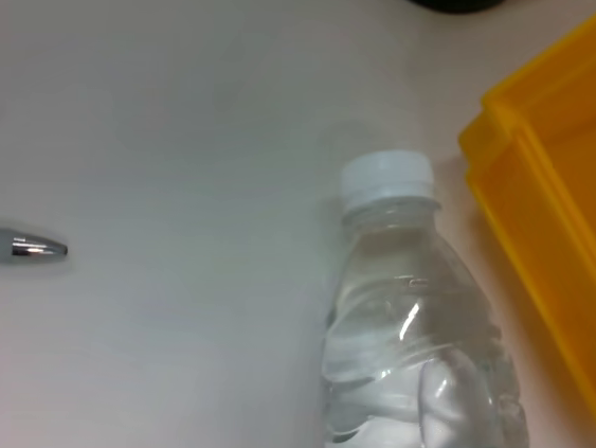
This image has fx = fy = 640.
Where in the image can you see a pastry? I don't see any pastry in this image.
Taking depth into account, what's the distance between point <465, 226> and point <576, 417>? 0.081m
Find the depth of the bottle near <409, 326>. 0.188m
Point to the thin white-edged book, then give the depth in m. I can't see the thin white-edged book here.
